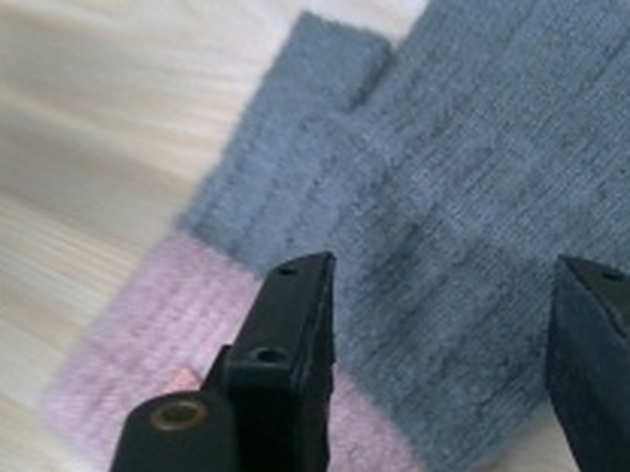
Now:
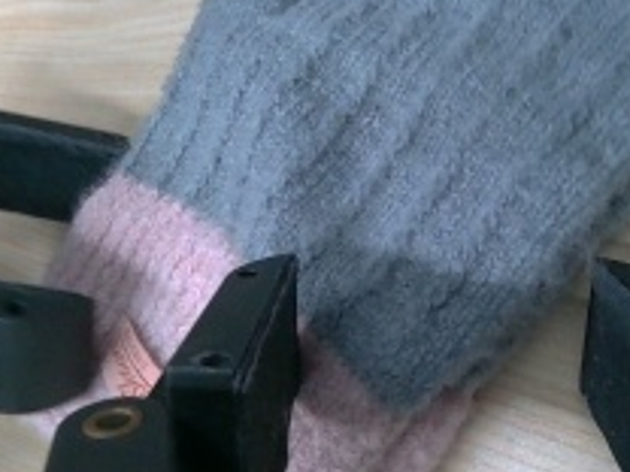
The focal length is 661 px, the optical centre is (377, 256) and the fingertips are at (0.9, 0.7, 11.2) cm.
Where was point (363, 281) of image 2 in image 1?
[421, 372]
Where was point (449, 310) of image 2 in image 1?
[492, 406]
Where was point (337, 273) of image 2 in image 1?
[399, 361]
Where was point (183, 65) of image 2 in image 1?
[249, 137]
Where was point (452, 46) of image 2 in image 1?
[508, 184]
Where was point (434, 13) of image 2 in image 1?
[493, 149]
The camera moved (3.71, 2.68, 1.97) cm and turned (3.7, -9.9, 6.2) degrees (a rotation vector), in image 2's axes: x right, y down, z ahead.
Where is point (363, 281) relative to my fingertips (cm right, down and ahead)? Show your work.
Match in image 1: (421, 372)
Lens distortion: small
With the camera's turn undone = (421, 372) rotated by (-3.7, 9.9, -6.2) degrees = (555, 409)
Shift in x = 555 - 363 = 192 px
Pixels from centre = 555 - 377 = 178 px
Depth = (focal length × move right - pixels from centre × move ahead) / shift = (661 × 3.71 - 178 × 1.97) / 192 = (2452.31 - 350.66) / 192 = 2101.65 / 192 = 10.9 cm
Right of the camera = (x - centre x) × depth / focal length = (363 - 377) × 10.9 / 661 = -0.2 cm
Down from the camera = (y - centre y) × depth / focal length = (281 - 256) × 10.9 / 661 = 0.4 cm
Offset = (right, down, depth) - fingertips = (-0.2, 0.4, 10.9) - (0.9, 0.7, 11.2) = (-1.1, -0.3, -0.3) cm
Between the fingers? yes
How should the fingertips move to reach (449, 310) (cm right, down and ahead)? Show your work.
Match in image 1: (492, 406)
Lens distortion: small
With the camera's turn undone = (492, 406) rotated by (-3.7, 9.9, -6.2) degrees = (637, 440)
Shift in x = 637 - 449 = 188 px
Pixels from centre = 637 - 377 = 260 px
Depth = (focal length × move right - pixels from centre × move ahead) / shift = (661 × 3.71 - 260 × 1.97) / 188 = (2452.31 - 512.2) / 188 = 1940.11 / 188 = 10.3 cm
Right of the camera = (x - centre x) × depth / focal length = (449 - 377) × 10.3 / 661 = 1.1 cm
Down from the camera = (y - centre y) × depth / focal length = (310 - 256) × 10.3 / 661 = 0.8 cm
Offset = (right, down, depth) - fingertips = (1.1, 0.8, 10.3) - (0.9, 0.7, 11.2) = (0.2, 0.1, -0.9) cm
Between the fingers? yes
